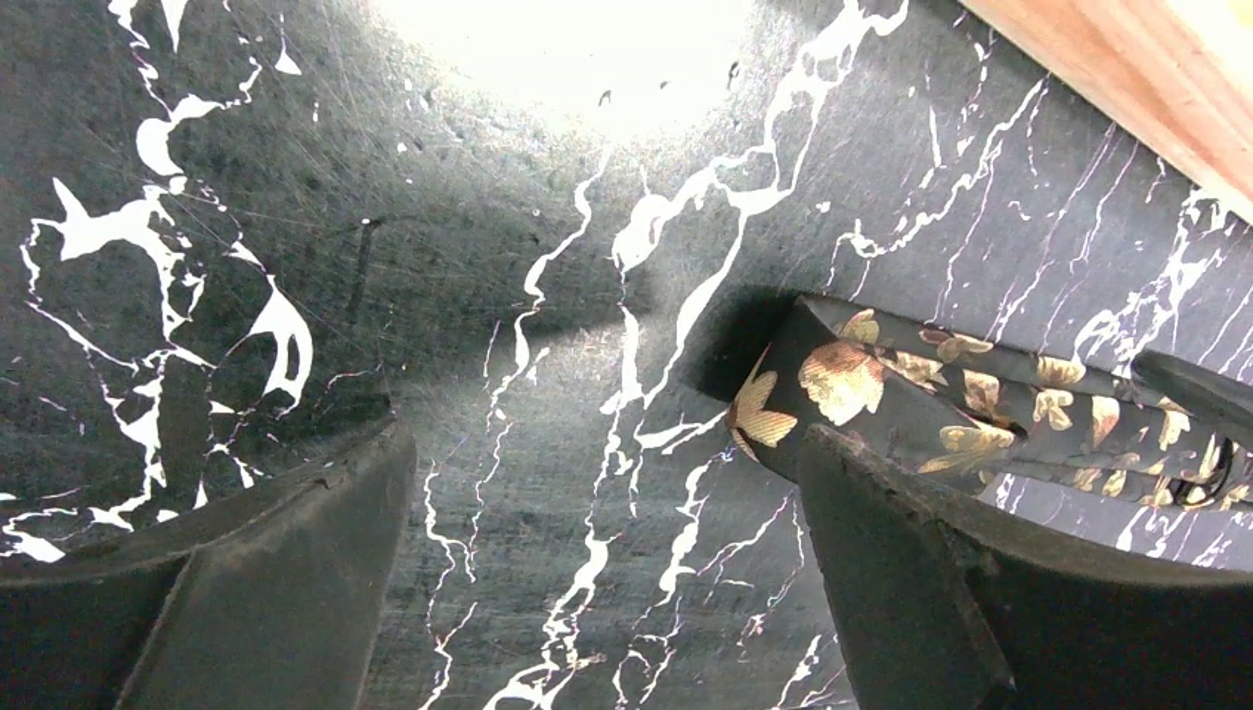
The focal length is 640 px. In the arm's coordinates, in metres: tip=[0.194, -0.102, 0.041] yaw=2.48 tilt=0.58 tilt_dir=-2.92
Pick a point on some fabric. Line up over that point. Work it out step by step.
Fabric: pixel (1063, 437)
Going straight down, the gripper lands at: (563, 383)
Gap right in the image ≈ 0.200 m
Gap up in the image ≈ -0.053 m
Image right, in the arm's axes = (cos(yaw), sin(yaw)) = (cos(2.48), sin(2.48)) = (-0.789, 0.614)
Image up, in the arm's axes = (-sin(yaw), cos(yaw)) = (-0.614, -0.789)
Move = gap right * image right + gap up * image up = 0.200 * (-0.789, 0.614) + (-0.053) * (-0.614, -0.789) = (-0.125, 0.165) m
Goal = tip + move = (0.194, -0.102) + (-0.125, 0.165) = (0.069, 0.063) m
Distance to move = sqrt((-0.125)^2 + 0.165^2) = 0.207 m
Lined up before the move (within 0.02 m)? 0.207 >= 0.02, so no
